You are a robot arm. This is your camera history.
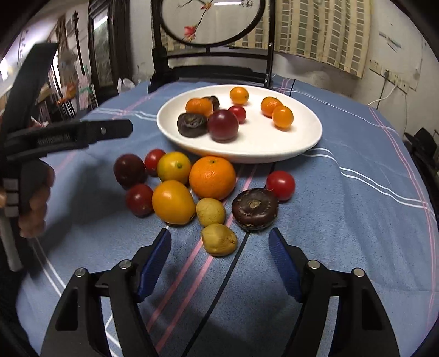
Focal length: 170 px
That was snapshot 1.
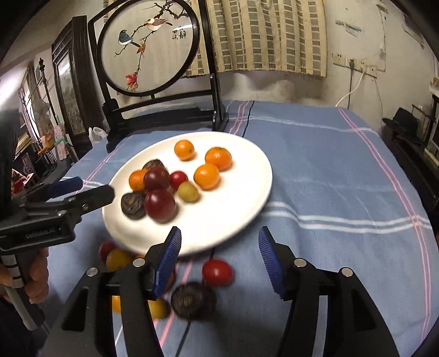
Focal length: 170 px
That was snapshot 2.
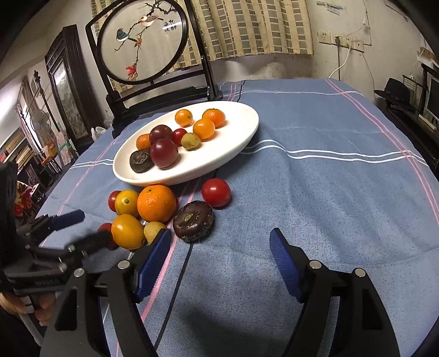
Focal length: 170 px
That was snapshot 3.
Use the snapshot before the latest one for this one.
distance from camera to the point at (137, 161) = 30.0cm
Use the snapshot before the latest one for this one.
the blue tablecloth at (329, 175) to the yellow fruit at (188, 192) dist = 22.8cm
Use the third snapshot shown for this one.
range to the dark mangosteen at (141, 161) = 23.6cm
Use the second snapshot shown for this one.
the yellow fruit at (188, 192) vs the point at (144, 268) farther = the yellow fruit at (188, 192)
